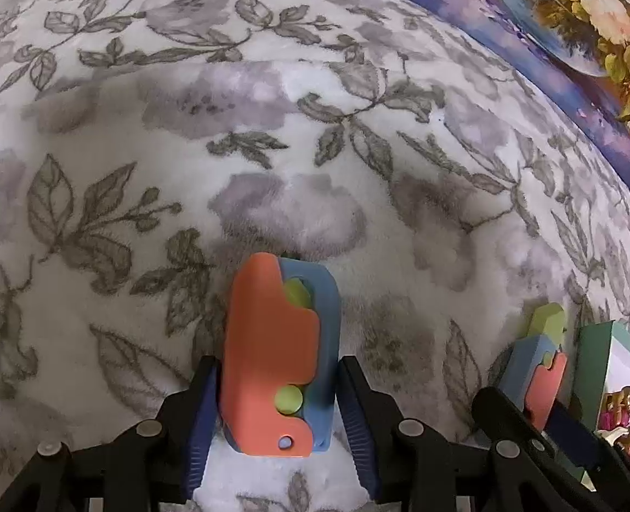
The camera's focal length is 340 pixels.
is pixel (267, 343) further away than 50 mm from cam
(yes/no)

Yes

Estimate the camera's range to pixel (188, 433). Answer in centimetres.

Looks like 7.1 cm.

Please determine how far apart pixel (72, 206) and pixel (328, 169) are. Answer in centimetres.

They're about 12.1 cm apart.

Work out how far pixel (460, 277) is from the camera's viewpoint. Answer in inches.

I'd estimate 6.5 in.

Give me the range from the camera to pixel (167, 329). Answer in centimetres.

Around 11.8 cm.

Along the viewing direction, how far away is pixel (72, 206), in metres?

It's about 0.120 m away.

